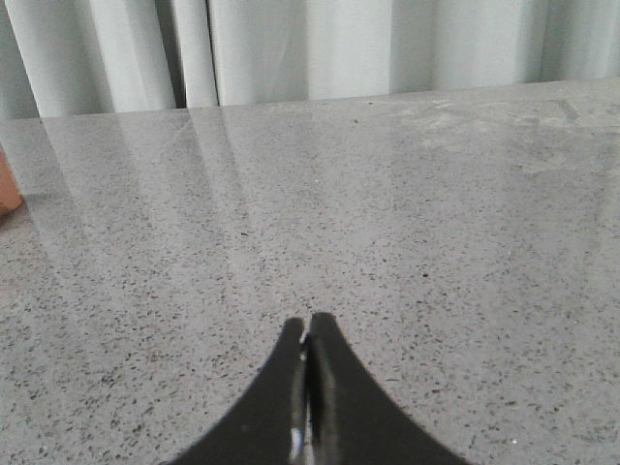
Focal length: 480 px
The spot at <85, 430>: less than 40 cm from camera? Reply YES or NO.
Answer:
YES.
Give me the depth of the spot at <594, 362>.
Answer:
Around 20.2 cm.
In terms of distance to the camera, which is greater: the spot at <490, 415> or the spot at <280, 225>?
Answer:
The spot at <280, 225>.
